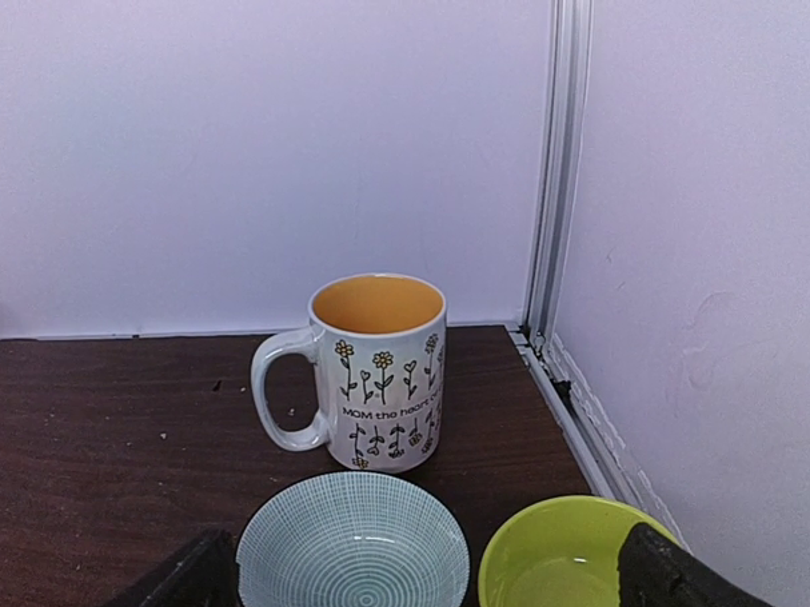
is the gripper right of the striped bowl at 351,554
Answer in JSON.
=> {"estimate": true}
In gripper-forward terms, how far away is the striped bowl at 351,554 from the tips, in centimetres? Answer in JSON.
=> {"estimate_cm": 9.2}
